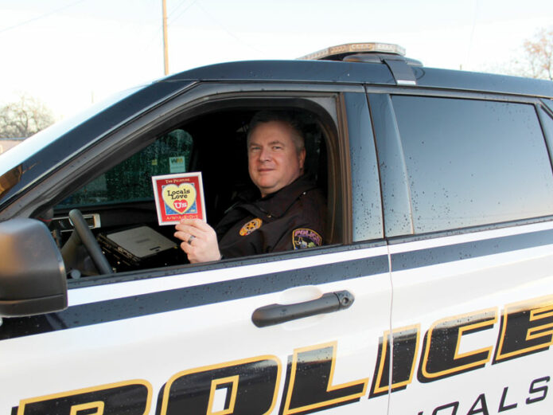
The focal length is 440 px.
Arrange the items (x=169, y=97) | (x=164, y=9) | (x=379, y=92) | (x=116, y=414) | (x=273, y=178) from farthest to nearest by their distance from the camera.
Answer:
(x=164, y=9)
(x=273, y=178)
(x=379, y=92)
(x=169, y=97)
(x=116, y=414)

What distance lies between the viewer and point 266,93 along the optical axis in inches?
53.5

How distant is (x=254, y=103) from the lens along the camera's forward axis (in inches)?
56.1

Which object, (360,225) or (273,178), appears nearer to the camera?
(360,225)

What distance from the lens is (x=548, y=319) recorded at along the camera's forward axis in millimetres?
1460

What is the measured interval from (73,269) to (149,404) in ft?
2.29

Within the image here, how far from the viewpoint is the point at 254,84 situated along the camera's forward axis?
52.6 inches

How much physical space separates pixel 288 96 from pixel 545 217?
1.05 m

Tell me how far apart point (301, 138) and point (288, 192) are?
335 mm

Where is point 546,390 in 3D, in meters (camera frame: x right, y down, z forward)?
(0.91, 0.62, 1.49)

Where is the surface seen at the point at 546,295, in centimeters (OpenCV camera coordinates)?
(90, 29, 146)

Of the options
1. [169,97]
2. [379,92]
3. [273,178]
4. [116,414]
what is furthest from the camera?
[273,178]

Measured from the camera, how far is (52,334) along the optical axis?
1.02 meters

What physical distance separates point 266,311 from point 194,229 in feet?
1.34

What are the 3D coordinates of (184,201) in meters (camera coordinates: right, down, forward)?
(-0.28, -0.02, 1.34)

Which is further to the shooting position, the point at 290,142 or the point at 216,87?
the point at 290,142

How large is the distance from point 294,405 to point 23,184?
899 millimetres

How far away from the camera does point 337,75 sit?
1.44 meters

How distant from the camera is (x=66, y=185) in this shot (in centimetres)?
113

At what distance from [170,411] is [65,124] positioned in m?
0.89

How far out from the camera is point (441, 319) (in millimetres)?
1335

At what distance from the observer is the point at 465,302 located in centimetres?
137
